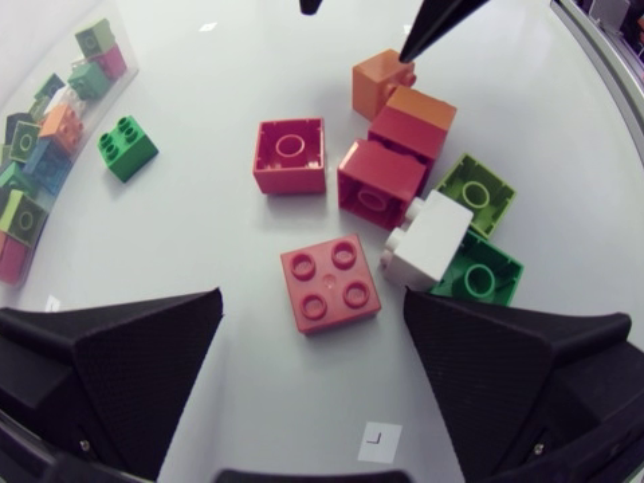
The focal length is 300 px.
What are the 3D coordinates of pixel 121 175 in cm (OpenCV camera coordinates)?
(-12.4, -3.9, 15.6)

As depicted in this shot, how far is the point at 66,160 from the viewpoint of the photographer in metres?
0.165

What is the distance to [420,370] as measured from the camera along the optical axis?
115 millimetres

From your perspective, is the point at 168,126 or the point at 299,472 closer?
the point at 299,472

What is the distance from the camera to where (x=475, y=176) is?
12.9 centimetres

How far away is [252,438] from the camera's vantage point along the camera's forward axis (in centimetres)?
10.8

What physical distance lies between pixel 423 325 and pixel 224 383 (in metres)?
0.085

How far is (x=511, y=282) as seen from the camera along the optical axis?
4.11 inches

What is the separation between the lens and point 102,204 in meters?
0.158

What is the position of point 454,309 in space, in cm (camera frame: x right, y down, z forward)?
(3.5, 1.9, 7.5)

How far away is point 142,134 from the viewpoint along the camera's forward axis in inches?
5.97

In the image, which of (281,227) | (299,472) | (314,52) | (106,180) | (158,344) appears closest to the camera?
(158,344)

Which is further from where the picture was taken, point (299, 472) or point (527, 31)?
point (527, 31)

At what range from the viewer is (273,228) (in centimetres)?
14.3

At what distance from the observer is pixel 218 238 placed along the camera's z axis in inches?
5.64

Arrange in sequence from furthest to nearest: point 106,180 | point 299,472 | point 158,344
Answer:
point 106,180
point 299,472
point 158,344

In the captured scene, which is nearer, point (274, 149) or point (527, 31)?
point (274, 149)

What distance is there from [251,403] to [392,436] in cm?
6.0

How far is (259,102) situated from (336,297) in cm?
13.6

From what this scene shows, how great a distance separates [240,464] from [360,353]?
0.074m

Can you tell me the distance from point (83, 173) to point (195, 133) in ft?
0.322

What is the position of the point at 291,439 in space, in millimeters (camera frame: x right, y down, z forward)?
(-12, 83, 107)

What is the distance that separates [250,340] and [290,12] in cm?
27.7
